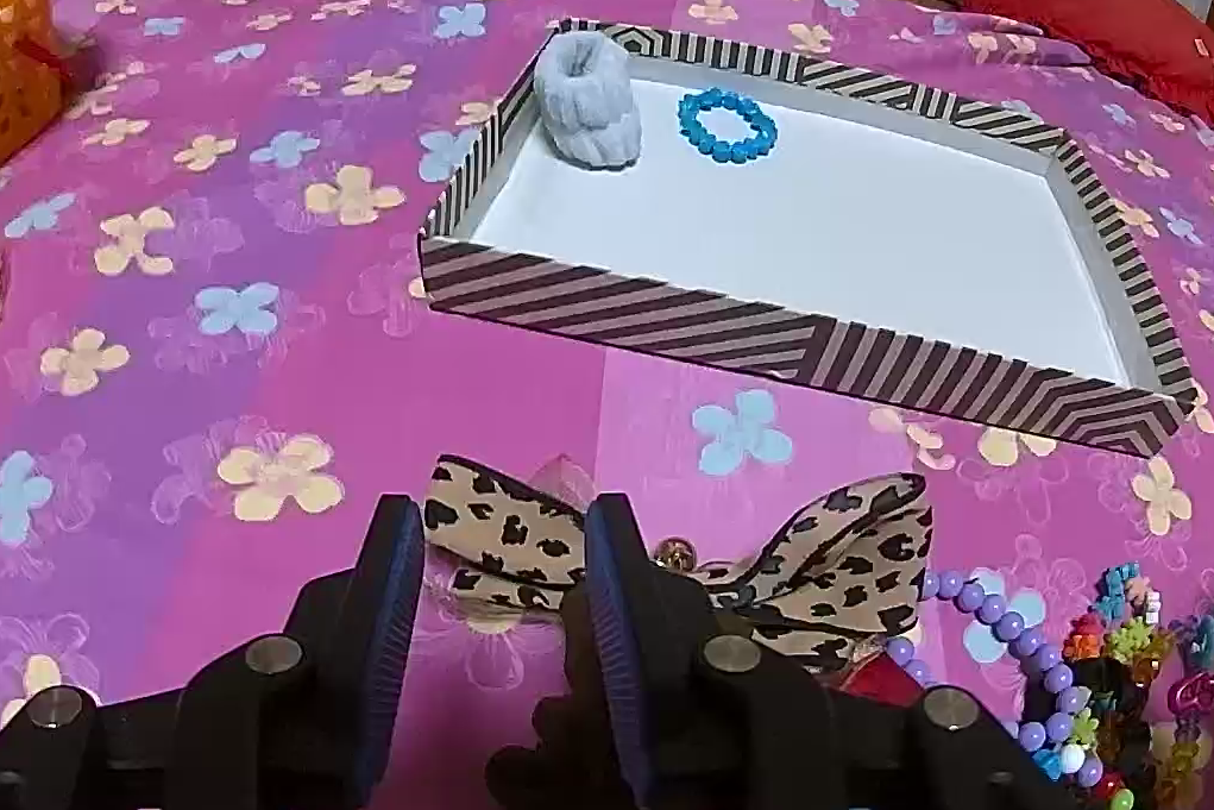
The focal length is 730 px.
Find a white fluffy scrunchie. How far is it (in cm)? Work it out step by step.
Pixel: (582, 86)
Edge pixels: (540, 109), (633, 91)
Span in the image = sqrt((633 - 540)^2 + (109 - 91)^2) = 95 px
True span: about 4.6 cm
Depth = focal length * true span / span in the image = 730 * 4.6 / 95 = 35.3 cm
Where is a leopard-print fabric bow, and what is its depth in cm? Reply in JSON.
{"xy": [834, 584], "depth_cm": 18.0}
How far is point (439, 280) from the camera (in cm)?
28.0
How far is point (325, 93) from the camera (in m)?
0.436
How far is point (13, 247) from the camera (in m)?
0.325
